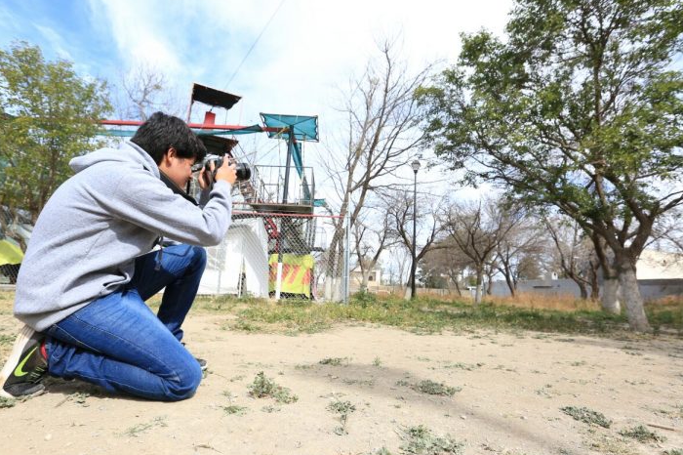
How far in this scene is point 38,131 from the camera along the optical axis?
8260mm

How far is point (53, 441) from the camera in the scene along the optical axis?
127cm

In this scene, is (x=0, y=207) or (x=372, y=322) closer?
(x=372, y=322)

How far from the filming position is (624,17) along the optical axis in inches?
279

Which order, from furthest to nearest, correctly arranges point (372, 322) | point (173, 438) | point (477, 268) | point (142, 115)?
point (477, 268) > point (142, 115) > point (372, 322) > point (173, 438)

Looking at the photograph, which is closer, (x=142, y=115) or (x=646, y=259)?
(x=142, y=115)

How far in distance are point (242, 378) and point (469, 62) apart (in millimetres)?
8606

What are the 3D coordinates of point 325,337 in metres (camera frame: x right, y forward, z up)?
(-0.17, 4.05, -1.17)

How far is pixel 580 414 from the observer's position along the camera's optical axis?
1785 millimetres

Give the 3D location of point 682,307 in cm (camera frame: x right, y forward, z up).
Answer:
(1409, 1574, -329)

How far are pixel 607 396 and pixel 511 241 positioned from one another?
2720cm

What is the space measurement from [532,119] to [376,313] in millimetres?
4651

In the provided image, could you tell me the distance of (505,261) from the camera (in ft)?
90.6

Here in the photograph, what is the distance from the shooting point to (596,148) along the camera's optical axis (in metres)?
6.34

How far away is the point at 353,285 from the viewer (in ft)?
136

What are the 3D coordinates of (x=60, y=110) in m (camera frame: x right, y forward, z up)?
(-6.27, 8.47, 2.59)

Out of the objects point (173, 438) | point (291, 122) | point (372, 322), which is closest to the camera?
point (173, 438)

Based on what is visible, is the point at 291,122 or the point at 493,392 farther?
the point at 291,122

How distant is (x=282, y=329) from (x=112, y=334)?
296 cm

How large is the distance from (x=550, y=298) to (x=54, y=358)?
2253 cm

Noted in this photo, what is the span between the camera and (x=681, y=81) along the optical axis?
5.96 meters

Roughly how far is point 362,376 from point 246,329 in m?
2.14

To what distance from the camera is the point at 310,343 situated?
3599 millimetres
